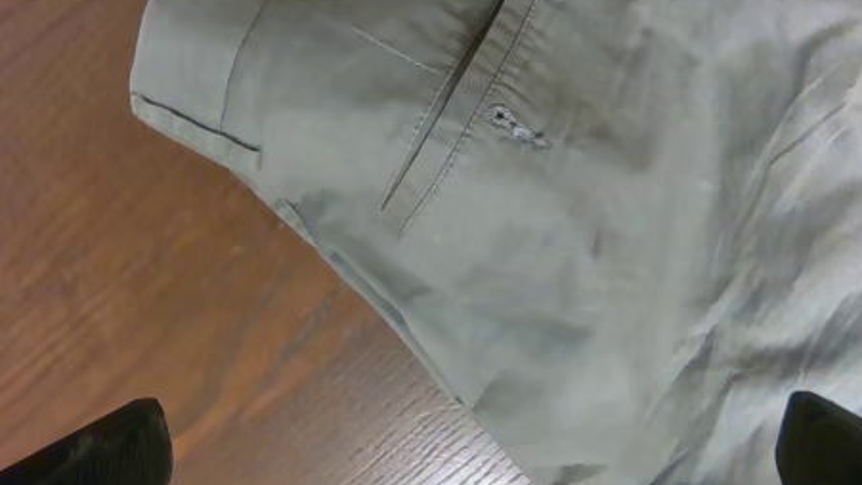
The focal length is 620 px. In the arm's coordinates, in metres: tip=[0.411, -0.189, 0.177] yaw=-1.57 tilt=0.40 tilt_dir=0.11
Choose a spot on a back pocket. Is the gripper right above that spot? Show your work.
Back pocket: at (476, 71)
Spot straight below the gripper: (486, 298)
Error right in the image ≈ -0.004 m
Error up in the image ≈ 0.083 m
Image right, in the arm's axes = (cos(yaw), sin(yaw)) = (cos(-1.57), sin(-1.57)) = (0.001, -1.000)
Image up, in the arm's axes = (-sin(yaw), cos(yaw)) = (1.000, 0.001)
Move = error right × image right + error up × image up = -0.004 × (0.001, -1.000) + 0.083 × (1.000, 0.001) = (0.083, 0.004) m
New position = tip + move = (0.411, -0.189) + (0.083, 0.004) = (0.494, -0.185) m
Length of the move = √(0.083² + 0.004²) = 0.083 m
Lined up (within 0.02 m)? 0.083 ≥ 0.02, so no
